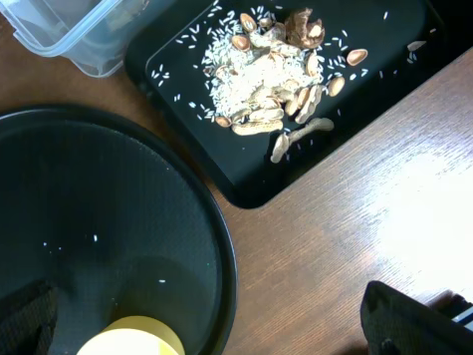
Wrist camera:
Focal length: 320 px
<question>Before grasping the black rectangular tray at (450, 23), should you move the gripper right? (Y/N)</question>
<answer>Y</answer>
<question>How far is the black rectangular tray at (450, 23) in front of your fingers, counting only the gripper's forward direction? Use mm. Spell it out.</question>
<answer>two hundred fifty-four millimetres</answer>
